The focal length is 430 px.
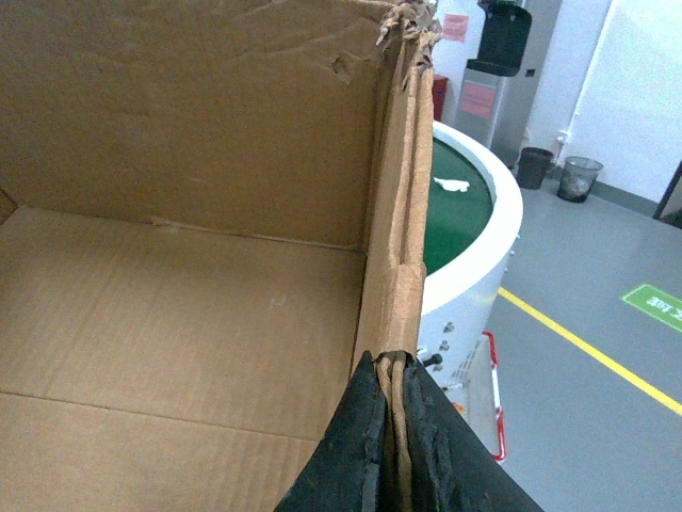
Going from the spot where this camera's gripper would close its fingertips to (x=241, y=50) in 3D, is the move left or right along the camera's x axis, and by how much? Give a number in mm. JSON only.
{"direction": "left", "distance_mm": 64}

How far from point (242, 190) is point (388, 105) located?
132mm

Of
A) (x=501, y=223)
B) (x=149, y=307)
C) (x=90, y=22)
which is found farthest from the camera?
(x=501, y=223)

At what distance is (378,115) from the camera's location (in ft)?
0.770

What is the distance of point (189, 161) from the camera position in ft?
0.934

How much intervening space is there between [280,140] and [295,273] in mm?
105

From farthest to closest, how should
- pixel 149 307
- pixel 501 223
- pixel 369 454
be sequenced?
pixel 501 223 > pixel 149 307 > pixel 369 454

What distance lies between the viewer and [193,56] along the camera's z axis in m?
0.223

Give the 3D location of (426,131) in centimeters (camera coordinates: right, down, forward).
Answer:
(2.6, -4.5, 14.4)

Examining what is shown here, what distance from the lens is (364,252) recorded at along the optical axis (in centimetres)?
33.2

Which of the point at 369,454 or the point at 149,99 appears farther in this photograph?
the point at 149,99

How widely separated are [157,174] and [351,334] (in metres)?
0.176

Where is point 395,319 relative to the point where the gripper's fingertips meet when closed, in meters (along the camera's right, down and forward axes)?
(0.002, -0.010, -0.004)

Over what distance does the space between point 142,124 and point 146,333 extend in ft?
0.450

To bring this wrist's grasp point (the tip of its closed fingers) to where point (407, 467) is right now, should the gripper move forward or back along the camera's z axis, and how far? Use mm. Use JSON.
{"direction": "back", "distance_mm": 22}

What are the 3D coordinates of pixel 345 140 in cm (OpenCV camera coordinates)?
(-0.2, -7.4, 25.4)

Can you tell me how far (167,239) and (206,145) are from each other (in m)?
0.103

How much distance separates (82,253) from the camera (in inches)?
12.94

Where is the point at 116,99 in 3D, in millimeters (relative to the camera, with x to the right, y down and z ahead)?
(-136, -97, 250)

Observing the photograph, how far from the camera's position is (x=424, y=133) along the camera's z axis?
14.3 cm

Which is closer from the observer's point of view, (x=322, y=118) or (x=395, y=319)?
(x=395, y=319)

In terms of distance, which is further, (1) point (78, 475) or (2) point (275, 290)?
(2) point (275, 290)

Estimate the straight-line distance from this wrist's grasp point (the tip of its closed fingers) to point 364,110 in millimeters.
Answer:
173

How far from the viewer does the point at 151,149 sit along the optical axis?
0.279 m

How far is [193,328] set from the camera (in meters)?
0.296

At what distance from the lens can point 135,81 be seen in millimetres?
239

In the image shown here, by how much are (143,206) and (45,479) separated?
0.622 ft
